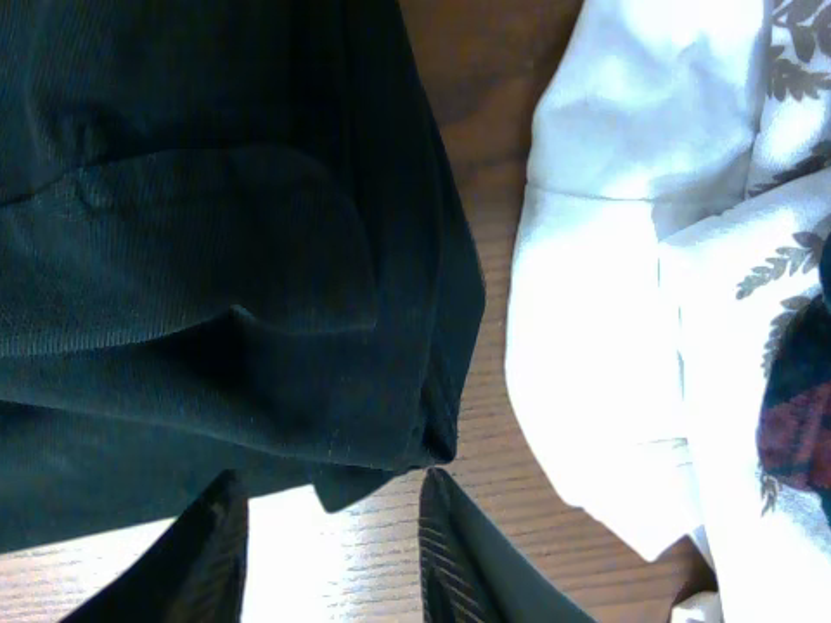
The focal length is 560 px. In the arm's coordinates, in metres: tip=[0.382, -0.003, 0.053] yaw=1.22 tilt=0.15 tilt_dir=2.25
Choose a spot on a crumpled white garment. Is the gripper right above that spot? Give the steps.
Crumpled white garment: pixel (617, 312)
Going straight down, the gripper lands at: (323, 427)
Error right in the image: about 0.075 m
Error up in the image: about 0.019 m
Image right, in the arm's axes = (cos(yaw), sin(yaw)) = (cos(1.22), sin(1.22)) = (0.344, 0.939)
Image up, in the arm's axes = (-sin(yaw), cos(yaw)) = (-0.939, 0.344)
Move = error right * image right + error up * image up = 0.075 * (0.344, 0.939) + 0.019 * (-0.939, 0.344) = (0.008, 0.077) m
Target = tip + move = (0.382, -0.003) + (0.008, 0.077) = (0.390, 0.074) m
Distance to move = sqrt(0.008^2 + 0.077^2) = 0.077 m
Lined up (within 0.02 m)? 0.077 >= 0.02, so no
